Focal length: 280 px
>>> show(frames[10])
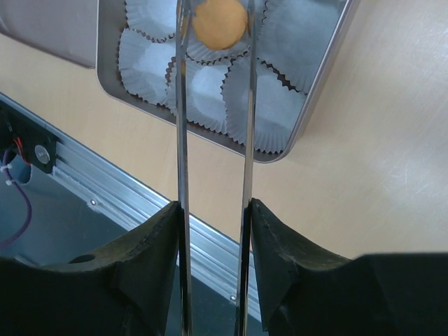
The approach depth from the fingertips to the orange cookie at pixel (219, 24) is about 0.128 m.
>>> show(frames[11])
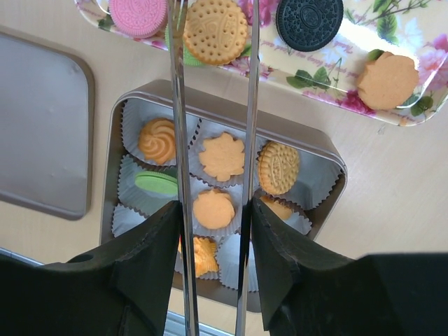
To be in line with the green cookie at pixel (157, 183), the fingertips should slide 0.057 m to the left.
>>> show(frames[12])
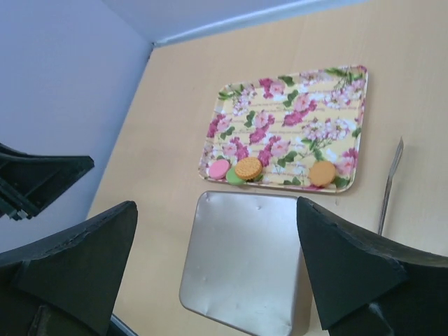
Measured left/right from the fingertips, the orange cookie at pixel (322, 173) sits 0.148 m to the right.
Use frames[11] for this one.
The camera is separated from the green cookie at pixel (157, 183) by 0.257 m.
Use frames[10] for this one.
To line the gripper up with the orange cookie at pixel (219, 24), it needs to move 0.002 m to the right.
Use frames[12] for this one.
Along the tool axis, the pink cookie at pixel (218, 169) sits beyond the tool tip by 0.257 m.
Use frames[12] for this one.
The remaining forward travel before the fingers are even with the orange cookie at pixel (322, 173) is 0.174 m.
